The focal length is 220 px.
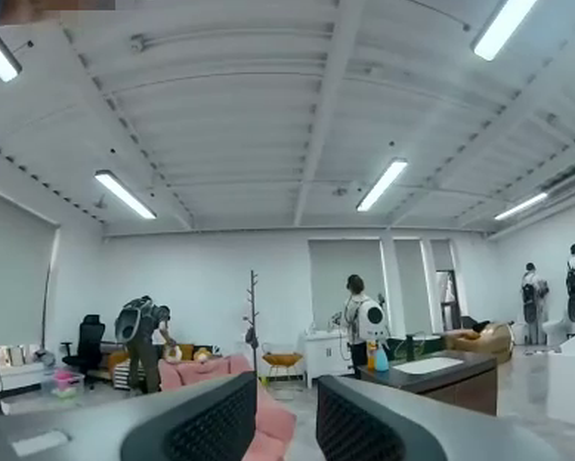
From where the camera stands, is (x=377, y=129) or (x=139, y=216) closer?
(x=377, y=129)

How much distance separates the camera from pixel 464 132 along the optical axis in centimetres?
204.0

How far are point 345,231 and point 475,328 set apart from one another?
2.988 meters

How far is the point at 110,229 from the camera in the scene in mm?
3733

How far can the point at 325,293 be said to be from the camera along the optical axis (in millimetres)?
3768

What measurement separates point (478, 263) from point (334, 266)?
3.504m

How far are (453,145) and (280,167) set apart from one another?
2108mm

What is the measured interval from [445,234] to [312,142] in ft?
13.186

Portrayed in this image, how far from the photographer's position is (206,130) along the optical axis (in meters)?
2.119

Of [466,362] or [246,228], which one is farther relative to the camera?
[246,228]

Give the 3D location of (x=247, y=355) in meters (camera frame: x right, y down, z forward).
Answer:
(-0.640, 1.939, 3.126)

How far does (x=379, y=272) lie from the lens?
405.1 centimetres

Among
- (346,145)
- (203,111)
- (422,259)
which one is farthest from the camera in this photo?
(422,259)

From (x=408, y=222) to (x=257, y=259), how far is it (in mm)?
3027

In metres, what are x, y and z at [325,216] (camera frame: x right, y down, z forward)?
(0.698, -0.265, 4.072)

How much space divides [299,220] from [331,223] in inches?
25.74

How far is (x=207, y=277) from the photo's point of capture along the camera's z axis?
362.3 cm

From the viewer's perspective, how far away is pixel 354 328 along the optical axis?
2.216m

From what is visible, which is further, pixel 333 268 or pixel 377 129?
pixel 333 268

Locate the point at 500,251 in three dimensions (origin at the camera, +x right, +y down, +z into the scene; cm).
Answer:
(537.6, 33.6, 436.3)

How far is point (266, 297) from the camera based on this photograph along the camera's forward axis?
3.580 metres

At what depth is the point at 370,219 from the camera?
412.0 centimetres

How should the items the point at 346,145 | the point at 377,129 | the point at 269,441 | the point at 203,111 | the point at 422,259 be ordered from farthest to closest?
1. the point at 422,259
2. the point at 346,145
3. the point at 377,129
4. the point at 203,111
5. the point at 269,441
